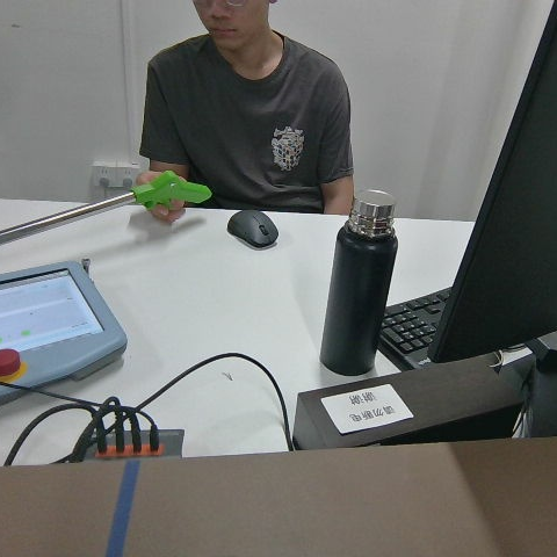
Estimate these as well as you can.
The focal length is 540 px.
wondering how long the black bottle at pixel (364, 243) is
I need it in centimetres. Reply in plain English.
Tip to tip, the black bottle at pixel (364, 243) measures about 22.7 centimetres.

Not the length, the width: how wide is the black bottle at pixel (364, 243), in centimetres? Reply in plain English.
Edge to edge, the black bottle at pixel (364, 243) spans 6.5 centimetres.

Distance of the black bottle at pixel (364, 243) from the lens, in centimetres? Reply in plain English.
The distance between the lens and the black bottle at pixel (364, 243) is 58.3 centimetres.

